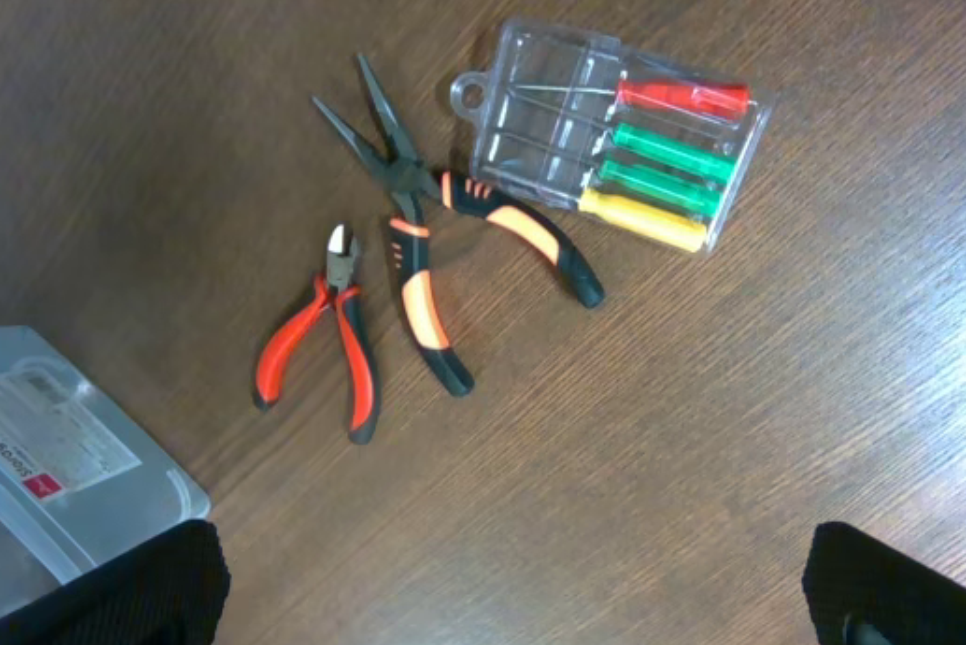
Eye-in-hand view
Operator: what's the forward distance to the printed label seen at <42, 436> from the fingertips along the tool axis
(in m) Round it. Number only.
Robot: 0.18
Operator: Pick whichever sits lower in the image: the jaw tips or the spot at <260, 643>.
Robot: the spot at <260, 643>
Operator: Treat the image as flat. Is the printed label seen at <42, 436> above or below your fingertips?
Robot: above
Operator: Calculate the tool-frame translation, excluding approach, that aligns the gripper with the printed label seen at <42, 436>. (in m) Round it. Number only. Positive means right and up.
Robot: [-0.24, -0.11]
